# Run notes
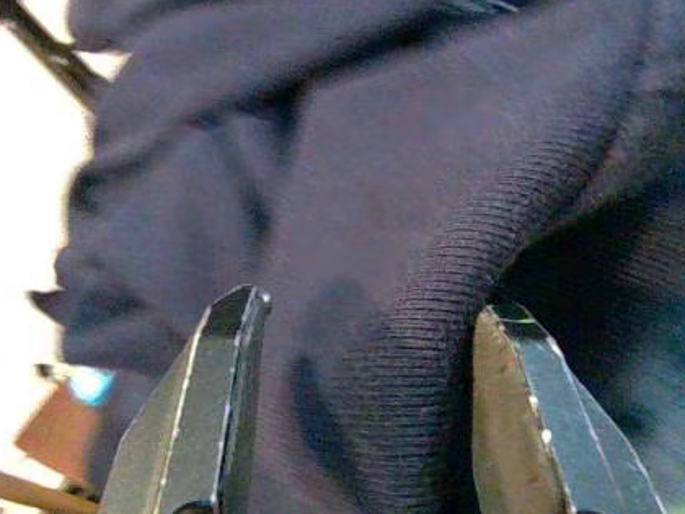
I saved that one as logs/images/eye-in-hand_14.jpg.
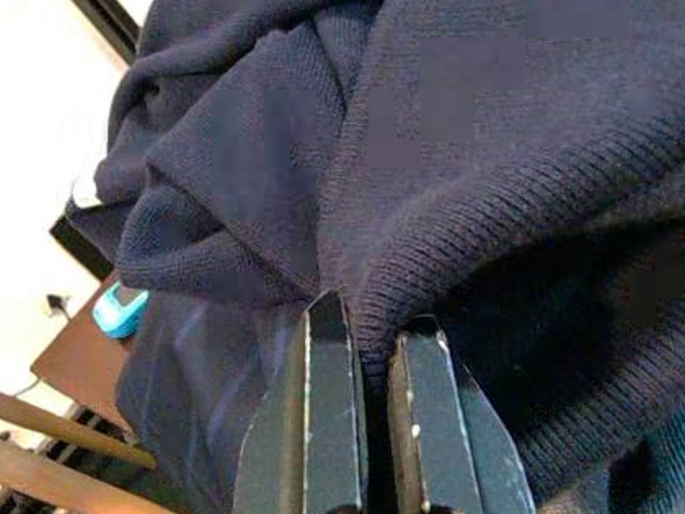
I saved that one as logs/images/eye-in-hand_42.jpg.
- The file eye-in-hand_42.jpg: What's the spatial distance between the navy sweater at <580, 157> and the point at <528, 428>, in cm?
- The direct distance between the navy sweater at <580, 157> and the point at <528, 428> works out to 4.1 centimeters.
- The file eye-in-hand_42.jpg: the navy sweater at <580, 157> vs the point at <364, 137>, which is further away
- For the navy sweater at <580, 157> versus the point at <364, 137>, the deeper object is the point at <364, 137>.
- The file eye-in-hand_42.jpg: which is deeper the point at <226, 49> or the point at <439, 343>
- As for the point at <226, 49> and the point at <439, 343>, the farther away is the point at <226, 49>.
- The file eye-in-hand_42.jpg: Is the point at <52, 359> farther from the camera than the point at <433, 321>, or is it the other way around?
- Between the point at <433, 321> and the point at <52, 359>, the one that lies farther from the camera is the point at <52, 359>.
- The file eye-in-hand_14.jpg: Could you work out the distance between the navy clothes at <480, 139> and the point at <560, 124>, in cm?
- The real-world distance between the navy clothes at <480, 139> and the point at <560, 124> is approximately 1.4 centimeters.
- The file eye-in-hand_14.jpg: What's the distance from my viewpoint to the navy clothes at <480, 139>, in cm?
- The camera is separated from the navy clothes at <480, 139> by 10.3 centimeters.
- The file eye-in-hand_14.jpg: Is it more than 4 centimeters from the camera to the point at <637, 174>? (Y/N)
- Y
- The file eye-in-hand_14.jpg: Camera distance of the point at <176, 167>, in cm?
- Relative to the camera, the point at <176, 167> sits at a depth of 17.5 centimeters.
